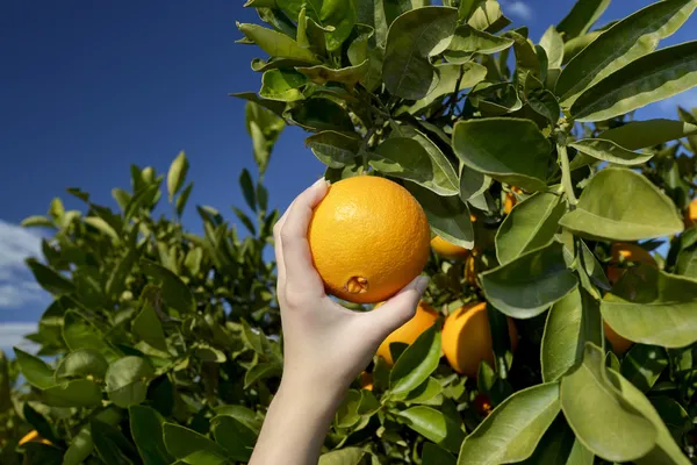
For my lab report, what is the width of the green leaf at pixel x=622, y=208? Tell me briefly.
Probably around 4.1 cm.
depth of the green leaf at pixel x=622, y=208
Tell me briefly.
Roughly 52.3 cm.
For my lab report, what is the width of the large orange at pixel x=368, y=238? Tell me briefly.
8.5 cm wide.
